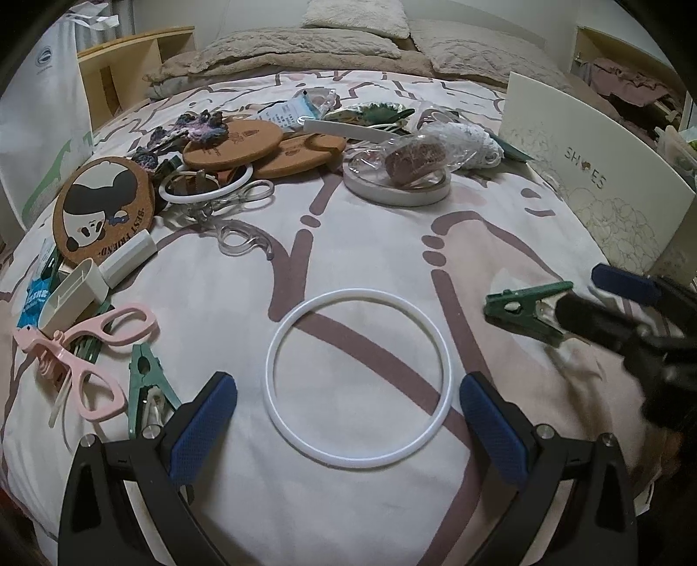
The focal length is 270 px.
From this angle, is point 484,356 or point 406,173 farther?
point 406,173

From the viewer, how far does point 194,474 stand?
0.061m

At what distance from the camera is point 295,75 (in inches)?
19.83

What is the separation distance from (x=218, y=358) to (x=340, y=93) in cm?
50.7

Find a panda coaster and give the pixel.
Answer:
(103,209)

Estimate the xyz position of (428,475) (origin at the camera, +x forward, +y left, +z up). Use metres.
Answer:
(0.084, -0.032, -0.068)

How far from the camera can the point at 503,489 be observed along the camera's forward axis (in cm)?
7.6

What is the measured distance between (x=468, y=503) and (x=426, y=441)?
3.5cm

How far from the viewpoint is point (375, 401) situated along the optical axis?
102mm

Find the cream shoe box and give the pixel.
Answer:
(601,183)

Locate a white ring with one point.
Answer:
(357, 383)

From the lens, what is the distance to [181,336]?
0.118m

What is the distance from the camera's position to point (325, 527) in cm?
7.2

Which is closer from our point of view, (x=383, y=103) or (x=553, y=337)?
(x=553, y=337)

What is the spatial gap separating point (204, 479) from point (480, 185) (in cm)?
27.7

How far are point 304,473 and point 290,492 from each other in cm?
1.0

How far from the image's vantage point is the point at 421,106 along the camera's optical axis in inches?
9.79

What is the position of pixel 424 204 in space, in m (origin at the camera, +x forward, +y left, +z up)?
(0.179, -0.056, 0.068)

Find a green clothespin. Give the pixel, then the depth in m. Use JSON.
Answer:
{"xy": [529, 311], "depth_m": 0.115}

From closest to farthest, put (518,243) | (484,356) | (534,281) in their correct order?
(484,356) → (534,281) → (518,243)

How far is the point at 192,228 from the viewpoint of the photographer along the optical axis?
0.170 metres

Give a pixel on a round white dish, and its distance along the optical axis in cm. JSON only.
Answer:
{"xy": [396, 196], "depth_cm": 17.5}
